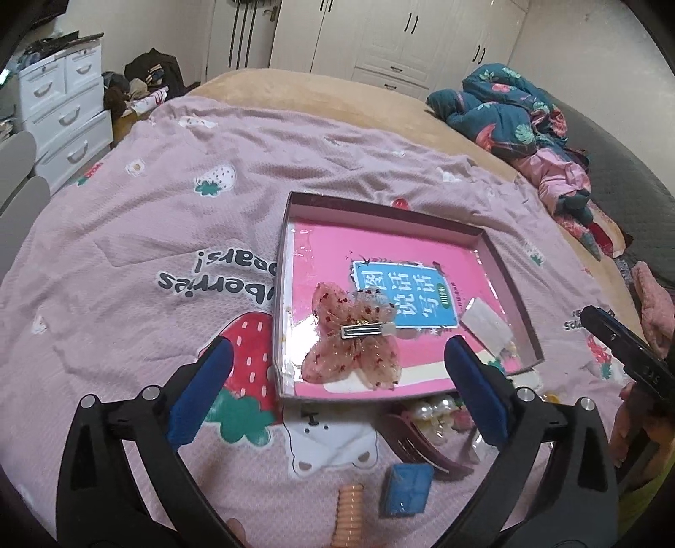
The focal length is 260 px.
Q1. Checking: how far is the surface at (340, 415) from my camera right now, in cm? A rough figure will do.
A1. 18

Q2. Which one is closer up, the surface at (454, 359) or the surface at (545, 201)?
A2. surface at (454, 359)

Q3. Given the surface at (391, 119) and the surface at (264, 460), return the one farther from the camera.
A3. surface at (391, 119)

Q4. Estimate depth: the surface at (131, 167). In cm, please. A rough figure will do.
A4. 29

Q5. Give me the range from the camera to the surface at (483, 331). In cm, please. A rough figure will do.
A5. 27

